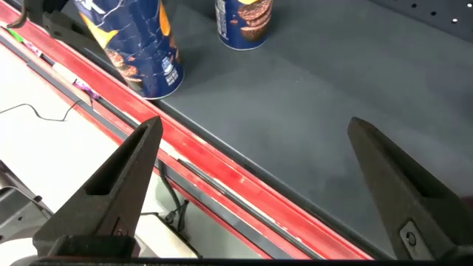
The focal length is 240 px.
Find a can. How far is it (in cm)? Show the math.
Position in the image: (244, 15)
Edge pixels: (217, 25), (267, 25)
Apparent span = 267 - 217 = 50 px
Actual span ≈ 5.1 cm
Depth = focal length · actual span / apparent span = 240 · 5.1 / 50 = 24.5 cm
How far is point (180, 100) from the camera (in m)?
0.242
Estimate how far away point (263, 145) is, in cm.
22.2
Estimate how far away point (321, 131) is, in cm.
23.0
